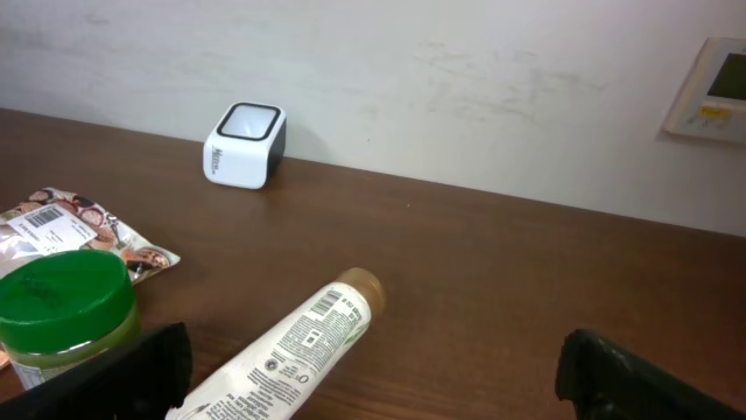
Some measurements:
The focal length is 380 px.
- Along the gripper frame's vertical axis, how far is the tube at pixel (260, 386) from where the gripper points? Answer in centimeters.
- 12.5 cm down
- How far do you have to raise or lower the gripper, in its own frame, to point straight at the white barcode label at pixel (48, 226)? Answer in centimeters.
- 8.1 cm down
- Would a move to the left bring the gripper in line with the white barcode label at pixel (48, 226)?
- yes
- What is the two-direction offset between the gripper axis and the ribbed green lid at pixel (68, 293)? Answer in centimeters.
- 17.5 cm left; 6.3 cm down
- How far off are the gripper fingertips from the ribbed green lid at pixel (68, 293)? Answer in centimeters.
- 21.3 cm
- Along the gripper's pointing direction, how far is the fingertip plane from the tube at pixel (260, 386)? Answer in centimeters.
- 9.3 cm
